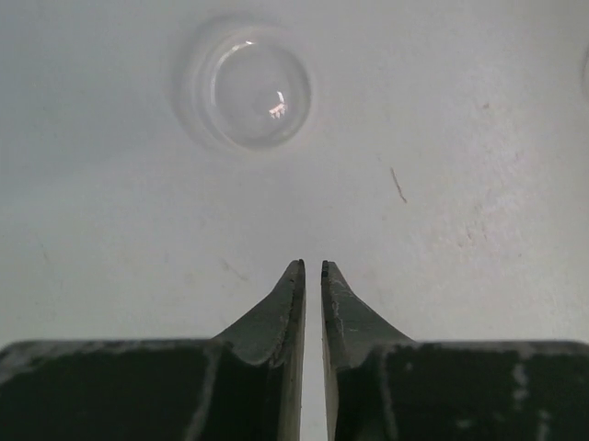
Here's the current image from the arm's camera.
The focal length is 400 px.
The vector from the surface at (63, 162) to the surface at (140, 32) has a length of 0.073 m.
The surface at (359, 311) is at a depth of 0.094 m.
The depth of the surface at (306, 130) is 0.228 m.
